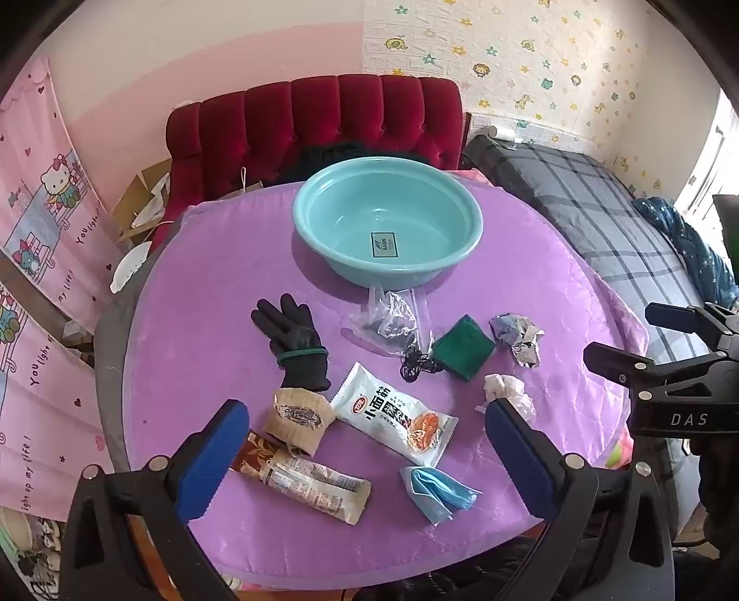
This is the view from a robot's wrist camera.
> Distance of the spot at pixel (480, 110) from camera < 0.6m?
no
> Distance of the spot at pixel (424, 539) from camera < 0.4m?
yes
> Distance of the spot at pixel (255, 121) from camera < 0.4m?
no
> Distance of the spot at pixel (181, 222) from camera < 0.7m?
yes
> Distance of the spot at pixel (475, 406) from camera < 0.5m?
yes
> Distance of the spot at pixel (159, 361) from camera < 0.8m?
yes
